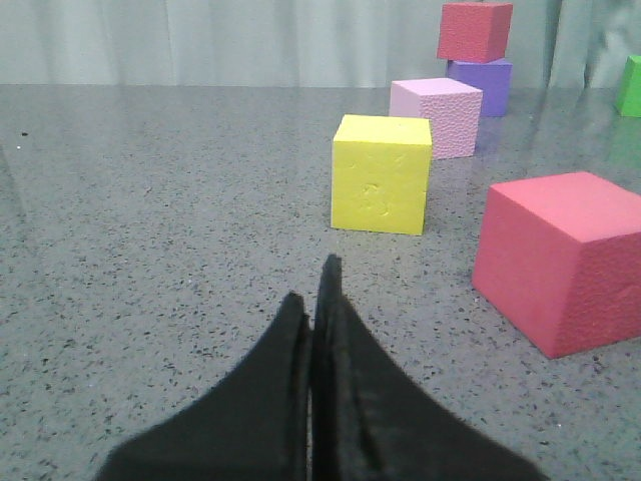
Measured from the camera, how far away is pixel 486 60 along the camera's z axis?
557 mm

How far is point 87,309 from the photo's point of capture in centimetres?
24.8

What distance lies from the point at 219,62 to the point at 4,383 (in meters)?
0.59

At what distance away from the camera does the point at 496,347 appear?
0.22 meters

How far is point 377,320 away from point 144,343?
0.358 feet

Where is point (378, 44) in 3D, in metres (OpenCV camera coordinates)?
(0.081, -0.248, 0.704)

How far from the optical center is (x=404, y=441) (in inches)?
2.50

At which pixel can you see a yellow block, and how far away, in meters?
(382, 173), 0.303 meters

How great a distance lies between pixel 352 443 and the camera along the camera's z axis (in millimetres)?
68

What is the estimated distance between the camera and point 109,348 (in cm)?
22.3

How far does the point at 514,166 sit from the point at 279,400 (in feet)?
1.33

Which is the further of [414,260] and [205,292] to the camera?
[414,260]

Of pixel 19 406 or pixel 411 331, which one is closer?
pixel 19 406

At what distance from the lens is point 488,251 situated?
24.9 cm

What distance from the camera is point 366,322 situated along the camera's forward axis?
9.39 inches

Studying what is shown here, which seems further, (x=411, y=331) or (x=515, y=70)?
(x=515, y=70)

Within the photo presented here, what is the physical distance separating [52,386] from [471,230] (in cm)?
24.9

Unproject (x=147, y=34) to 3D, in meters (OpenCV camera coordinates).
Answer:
(-0.246, -0.260, 0.701)
